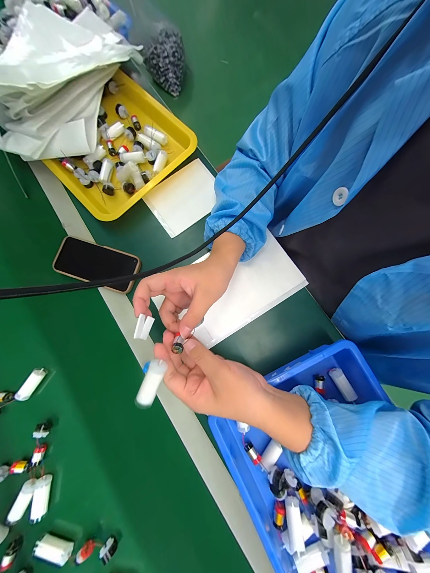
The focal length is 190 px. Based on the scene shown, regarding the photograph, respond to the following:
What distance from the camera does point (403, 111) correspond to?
14.8 cm

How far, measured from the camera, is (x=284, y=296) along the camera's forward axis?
13.85 inches

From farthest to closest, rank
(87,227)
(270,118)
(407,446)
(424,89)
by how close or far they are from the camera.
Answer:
1. (87,227)
2. (270,118)
3. (407,446)
4. (424,89)

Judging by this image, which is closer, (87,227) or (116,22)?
(87,227)

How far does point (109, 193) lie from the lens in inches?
15.43

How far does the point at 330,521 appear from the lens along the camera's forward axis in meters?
0.258

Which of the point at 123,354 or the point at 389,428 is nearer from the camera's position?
the point at 389,428

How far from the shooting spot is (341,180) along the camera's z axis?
0.215 metres

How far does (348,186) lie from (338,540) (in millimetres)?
467

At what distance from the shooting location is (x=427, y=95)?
5.36 inches

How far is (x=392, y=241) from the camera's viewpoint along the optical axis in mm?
189

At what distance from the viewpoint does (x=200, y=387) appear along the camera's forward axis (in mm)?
222

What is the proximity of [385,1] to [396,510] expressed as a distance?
44.7 cm

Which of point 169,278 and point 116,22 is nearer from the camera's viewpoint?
point 169,278

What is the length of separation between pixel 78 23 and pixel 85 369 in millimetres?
733

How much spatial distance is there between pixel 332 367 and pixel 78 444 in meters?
0.492

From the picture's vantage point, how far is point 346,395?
1.006 feet

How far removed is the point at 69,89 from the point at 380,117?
1.692 feet

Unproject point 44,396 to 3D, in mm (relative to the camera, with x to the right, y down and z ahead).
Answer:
(-320, 206, 352)

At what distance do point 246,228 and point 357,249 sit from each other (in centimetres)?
14.9

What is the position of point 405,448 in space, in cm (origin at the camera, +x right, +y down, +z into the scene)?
(20.3, 17.2, 20.0)

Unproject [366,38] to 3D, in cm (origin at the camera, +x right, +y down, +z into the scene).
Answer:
(12.9, -21.3, 16.1)

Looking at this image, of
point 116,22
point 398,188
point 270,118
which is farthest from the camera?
point 116,22
